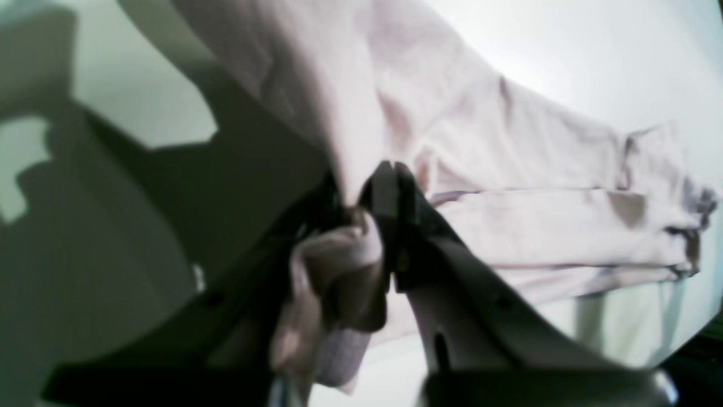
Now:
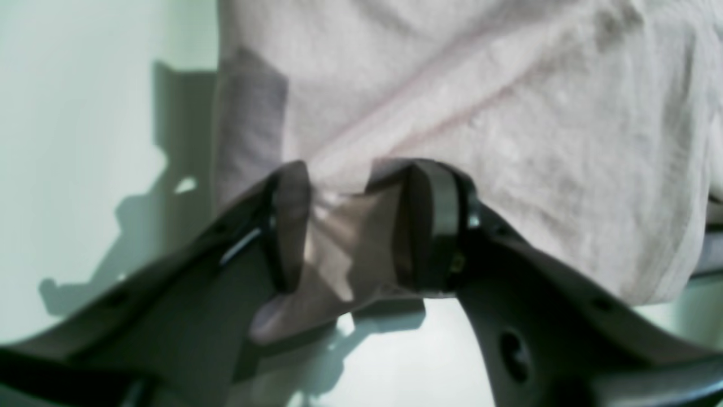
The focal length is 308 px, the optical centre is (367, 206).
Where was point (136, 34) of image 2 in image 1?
[406, 99]
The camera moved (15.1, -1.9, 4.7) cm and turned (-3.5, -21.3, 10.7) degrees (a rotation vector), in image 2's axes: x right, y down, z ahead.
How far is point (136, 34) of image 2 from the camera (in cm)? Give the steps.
Same point in image 1: (406, 99)
Lens distortion: small
Without the rotation = (406, 99) rotated by (3.5, 21.3, -10.7) degrees = (509, 46)
Shift in x = 509 - 136 = 373 px
Pixels from centre = 509 - 367 = 142 px
Depth = (focal length × move right - pixels from centre × move ahead) / shift = (308 × 15.1 - 142 × 4.7) / 373 = (4650.8 - 667.4) / 373 = 3983.4 / 373 = 10.7 cm
